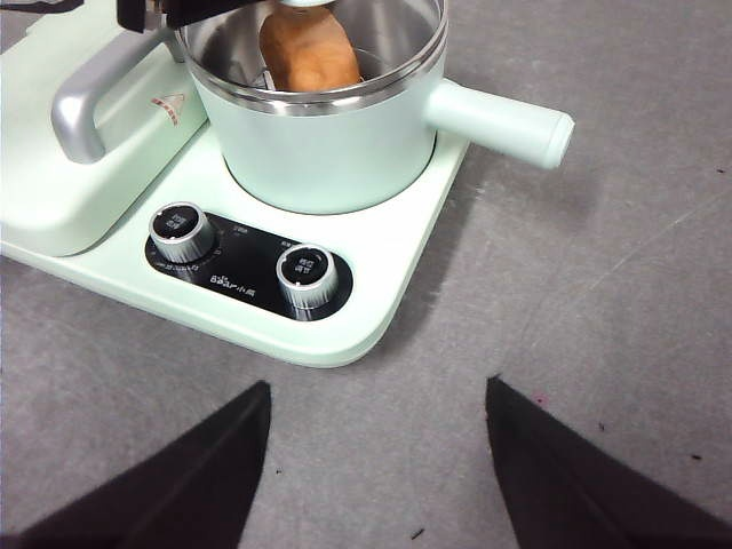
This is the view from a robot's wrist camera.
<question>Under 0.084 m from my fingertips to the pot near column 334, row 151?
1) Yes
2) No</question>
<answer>2</answer>
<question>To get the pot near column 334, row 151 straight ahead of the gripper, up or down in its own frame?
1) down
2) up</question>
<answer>2</answer>
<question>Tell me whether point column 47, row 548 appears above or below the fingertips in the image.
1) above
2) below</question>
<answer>2</answer>
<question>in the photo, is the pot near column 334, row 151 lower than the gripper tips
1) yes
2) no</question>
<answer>2</answer>
